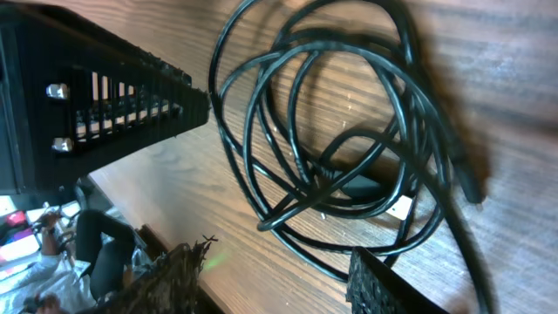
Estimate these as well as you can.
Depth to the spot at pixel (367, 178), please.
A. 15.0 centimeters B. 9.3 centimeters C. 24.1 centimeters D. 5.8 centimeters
A
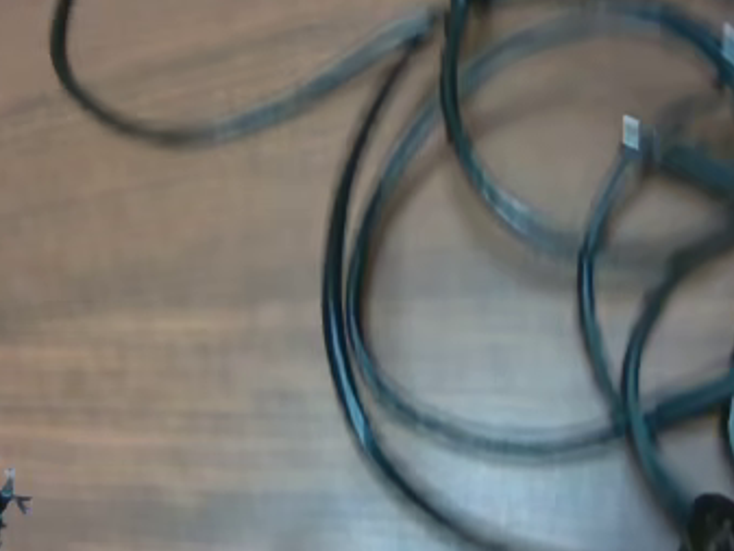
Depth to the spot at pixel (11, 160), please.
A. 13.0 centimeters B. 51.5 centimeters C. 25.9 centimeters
C
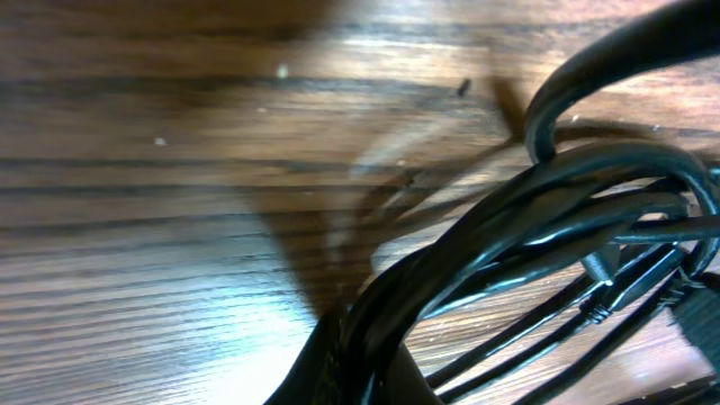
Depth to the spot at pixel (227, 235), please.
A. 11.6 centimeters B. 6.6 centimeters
B
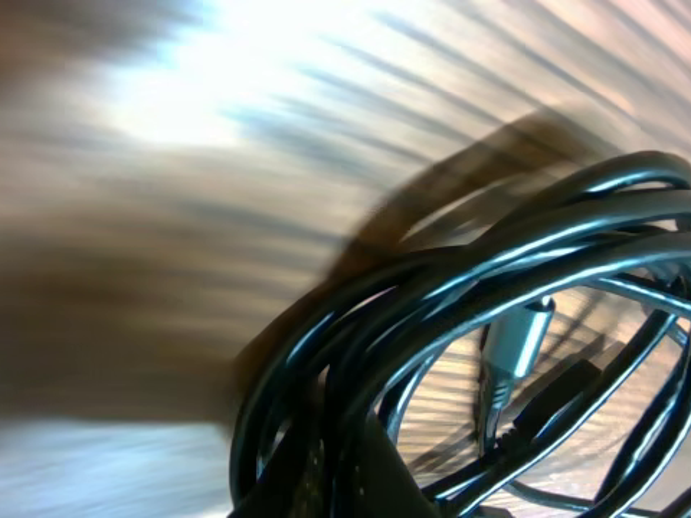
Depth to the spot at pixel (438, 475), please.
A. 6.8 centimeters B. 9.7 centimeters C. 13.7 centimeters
C
